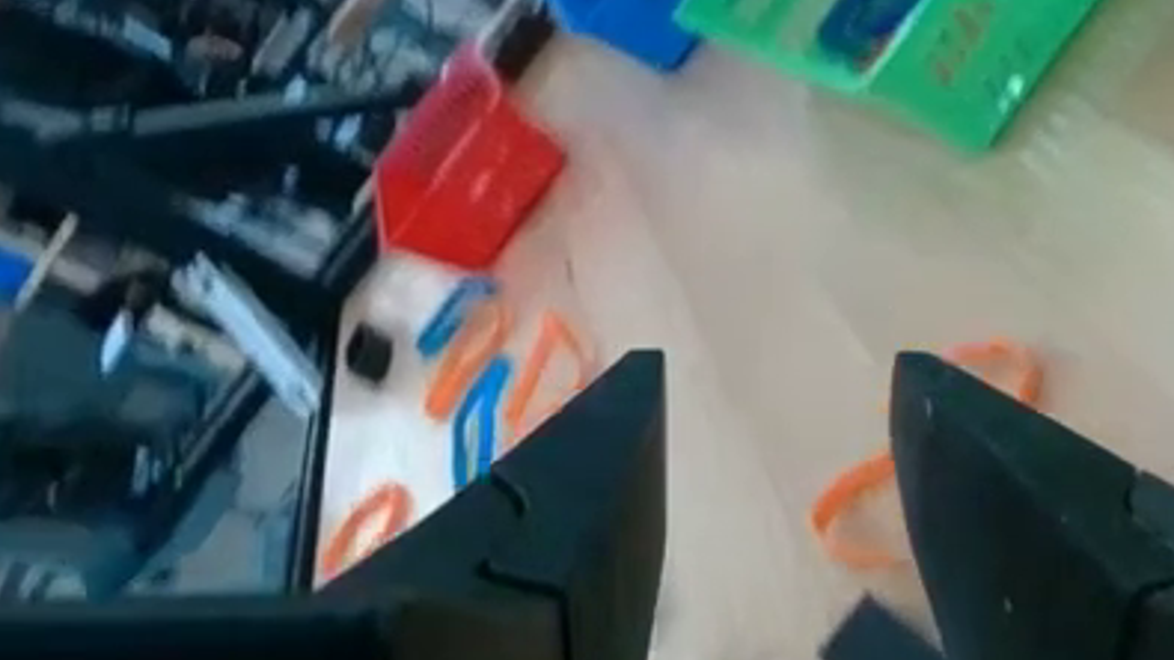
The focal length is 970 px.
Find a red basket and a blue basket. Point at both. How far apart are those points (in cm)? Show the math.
Red basket: at (471, 165), depth ≈ 52.8 cm
Blue basket: at (616, 7), depth ≈ 46.8 cm
Gap in the image plane ≈ 11.2 cm
Depth gap = 52.8 − 46.8 = 6.0 cm
Straight-line distance = √(gap in the image plane² + depth gap²) = √(11.2² + 6.0²) = 12.7 cm
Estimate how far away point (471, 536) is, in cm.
6.3
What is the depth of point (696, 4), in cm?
38.1
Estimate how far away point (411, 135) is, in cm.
64.8
